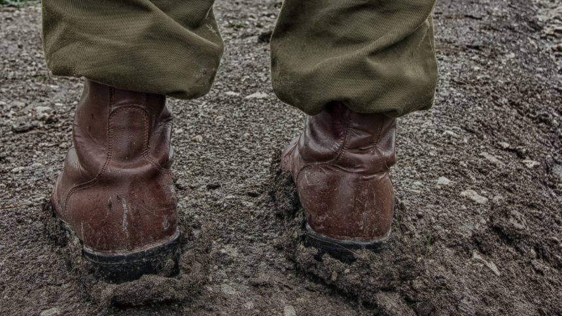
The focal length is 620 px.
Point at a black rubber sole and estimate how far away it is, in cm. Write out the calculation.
Location: (134, 261)
Edges: (83, 257), (178, 258)
Apparent size = sqrt((178 - 83)^2 + (258 - 257)^2) = 95 px
Physical size ≈ 7.7 cm
Distance from the camera = focal length * physical size / apparent size = 620 * 7.7 / 95 = 50.3 cm
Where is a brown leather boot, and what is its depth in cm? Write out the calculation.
Location: (121, 182)
Edges: (112, 87), (125, 280)
Apparent size = sqrt((125 - 112)^2 + (280 - 87)^2) = 193 px
Physical size ≈ 15.6 cm
Distance from the camera = focal length * physical size / apparent size = 620 * 15.6 / 193 = 50.1 cm
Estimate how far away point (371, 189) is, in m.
0.538
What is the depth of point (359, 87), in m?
0.506
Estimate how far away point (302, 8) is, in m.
0.542
